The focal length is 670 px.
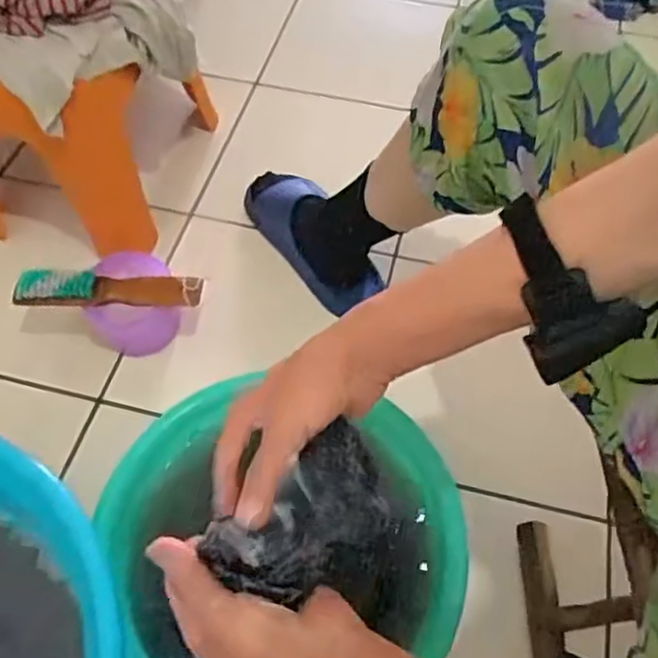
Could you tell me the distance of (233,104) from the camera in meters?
1.115

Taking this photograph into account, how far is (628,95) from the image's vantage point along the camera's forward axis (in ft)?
1.503

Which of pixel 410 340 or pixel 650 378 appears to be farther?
pixel 650 378

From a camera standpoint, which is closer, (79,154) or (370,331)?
(370,331)

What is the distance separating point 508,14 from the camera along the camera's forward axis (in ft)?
1.574

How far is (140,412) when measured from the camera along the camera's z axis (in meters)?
0.826

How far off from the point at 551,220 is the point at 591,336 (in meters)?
0.090

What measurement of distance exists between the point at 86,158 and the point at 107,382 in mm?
272

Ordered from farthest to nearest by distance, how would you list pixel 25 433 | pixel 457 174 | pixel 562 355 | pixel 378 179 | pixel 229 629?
pixel 25 433 → pixel 378 179 → pixel 457 174 → pixel 562 355 → pixel 229 629

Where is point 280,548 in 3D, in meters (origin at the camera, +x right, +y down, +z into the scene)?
(-0.027, 0.121, 0.383)

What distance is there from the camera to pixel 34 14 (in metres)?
0.709

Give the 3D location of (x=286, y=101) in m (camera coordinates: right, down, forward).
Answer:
(-0.071, -0.388, 1.124)

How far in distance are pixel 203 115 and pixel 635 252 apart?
83.1 centimetres

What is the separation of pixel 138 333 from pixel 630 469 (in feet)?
1.993

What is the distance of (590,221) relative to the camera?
34.1cm

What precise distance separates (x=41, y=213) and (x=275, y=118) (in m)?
0.419

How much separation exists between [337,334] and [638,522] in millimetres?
244

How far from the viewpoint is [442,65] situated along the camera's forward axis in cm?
55.4

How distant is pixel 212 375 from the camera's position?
89.9 cm

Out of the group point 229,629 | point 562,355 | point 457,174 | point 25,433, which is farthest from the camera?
point 25,433

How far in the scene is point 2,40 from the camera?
2.336 ft

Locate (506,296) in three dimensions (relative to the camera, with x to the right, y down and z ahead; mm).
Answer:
(100, -19, 372)

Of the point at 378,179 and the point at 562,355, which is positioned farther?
the point at 378,179
